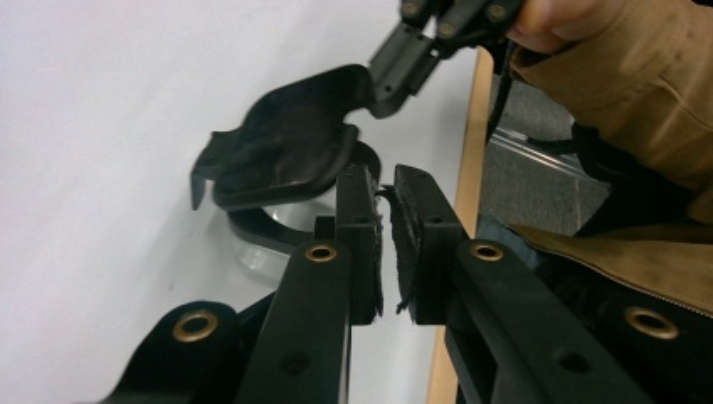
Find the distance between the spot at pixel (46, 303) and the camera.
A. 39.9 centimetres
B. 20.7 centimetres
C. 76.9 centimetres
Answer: B
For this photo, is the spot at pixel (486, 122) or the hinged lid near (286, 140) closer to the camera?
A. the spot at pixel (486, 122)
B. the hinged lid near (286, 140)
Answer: B
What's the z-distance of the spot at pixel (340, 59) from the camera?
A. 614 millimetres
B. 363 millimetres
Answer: B
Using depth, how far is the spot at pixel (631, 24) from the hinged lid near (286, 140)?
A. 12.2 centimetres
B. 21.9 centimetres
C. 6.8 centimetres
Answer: B
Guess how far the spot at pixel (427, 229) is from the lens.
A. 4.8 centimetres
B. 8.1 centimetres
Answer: B
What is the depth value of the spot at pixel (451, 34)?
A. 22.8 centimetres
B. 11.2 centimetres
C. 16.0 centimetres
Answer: C
